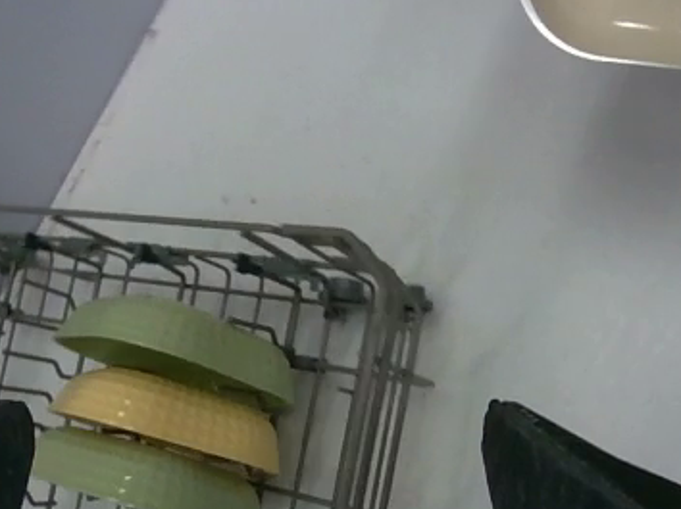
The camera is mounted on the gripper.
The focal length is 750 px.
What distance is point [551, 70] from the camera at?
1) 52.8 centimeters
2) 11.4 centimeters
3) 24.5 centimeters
1
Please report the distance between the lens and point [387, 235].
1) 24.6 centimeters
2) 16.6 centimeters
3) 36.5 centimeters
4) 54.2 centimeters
4
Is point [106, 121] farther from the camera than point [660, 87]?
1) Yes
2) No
1
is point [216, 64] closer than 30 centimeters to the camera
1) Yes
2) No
2
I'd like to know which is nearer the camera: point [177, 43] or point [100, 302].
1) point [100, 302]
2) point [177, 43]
1
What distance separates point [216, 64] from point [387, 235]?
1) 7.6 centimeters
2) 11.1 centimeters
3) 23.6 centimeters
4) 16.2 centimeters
3
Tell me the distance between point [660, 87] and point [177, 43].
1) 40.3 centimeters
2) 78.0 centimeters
1
